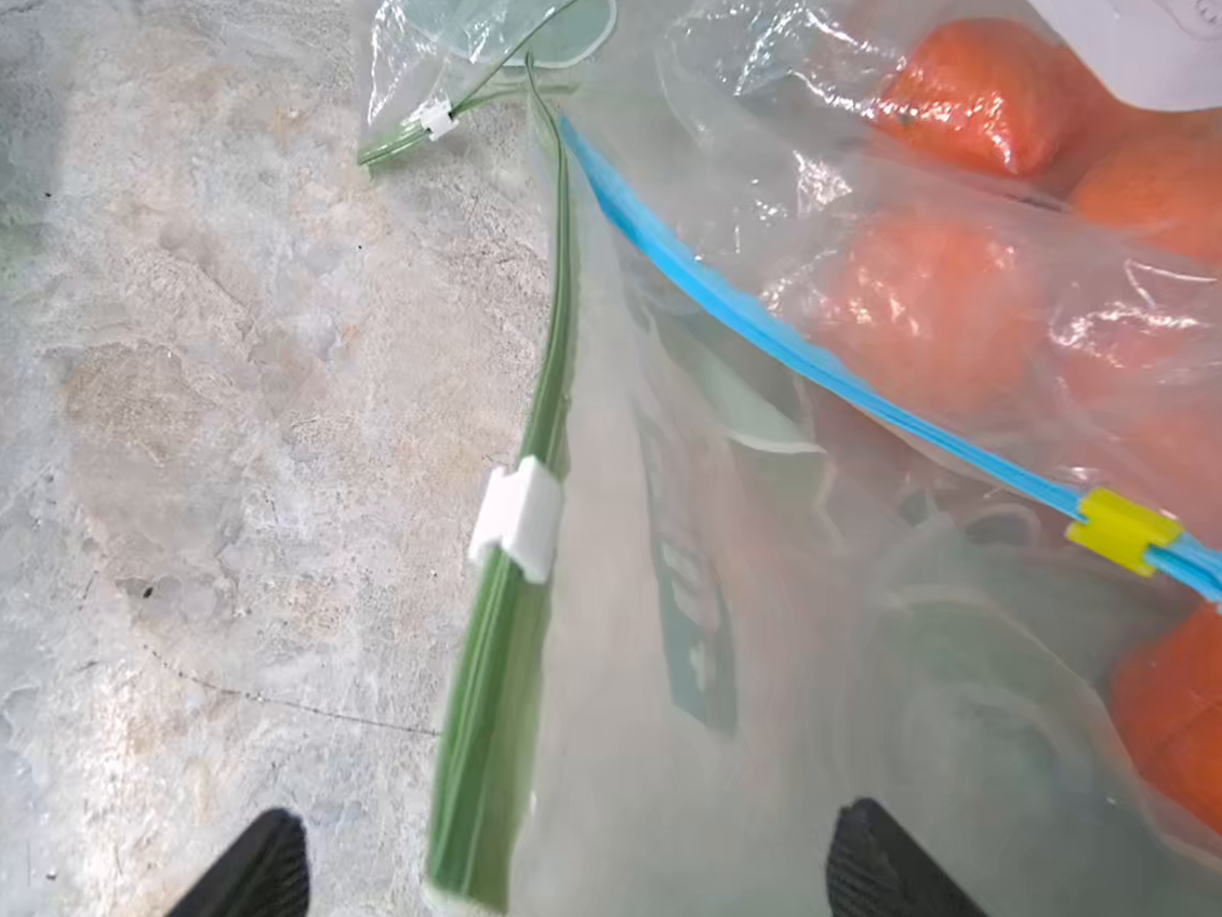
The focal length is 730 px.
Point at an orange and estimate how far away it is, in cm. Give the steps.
Position in the image: (977, 104)
Edge pixels: (907, 58), (1067, 135)
Size in the image = √((1067 - 907)² + (135 - 58)²) = 178 px
Actual size ≈ 5.0 cm
Distance from the camera = focal length × actual size / size in the image = 730 × 5.0 / 178 = 20.5 cm
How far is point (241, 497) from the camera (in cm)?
23.8
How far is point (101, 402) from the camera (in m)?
0.249
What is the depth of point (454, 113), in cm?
32.8
